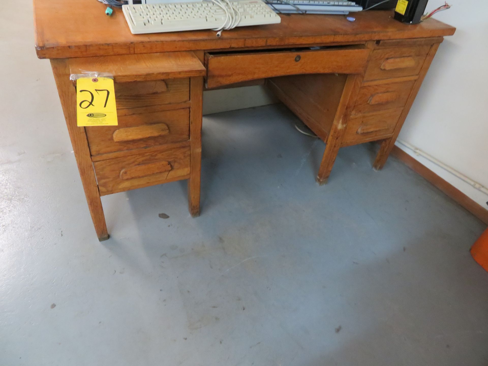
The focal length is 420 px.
What's the grasp width for the yellow auction tag at [95, 102]? Use a full sentence.

For the yellow auction tag at [95, 102], the width is 0.10 metres.

How long is the wooden drawer pull handle at [140, 132], as best you can tell? Use a full sentence.

The longest side of the wooden drawer pull handle at [140, 132] is approximately 0.18 metres.

What is the real-world size of the desk center drawer at [283, 64] at its longest? Use a full sentence.

The longest visible dimension of the desk center drawer at [283, 64] is 0.53 metres.

depth of the yellow auction tag at [95, 102]
Use a full sentence.

In this image, the depth of the yellow auction tag at [95, 102] is roughly 1.12 metres.

